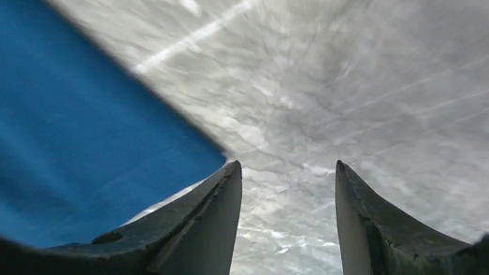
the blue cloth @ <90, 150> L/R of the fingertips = Left
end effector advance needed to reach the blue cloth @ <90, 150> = 23 mm
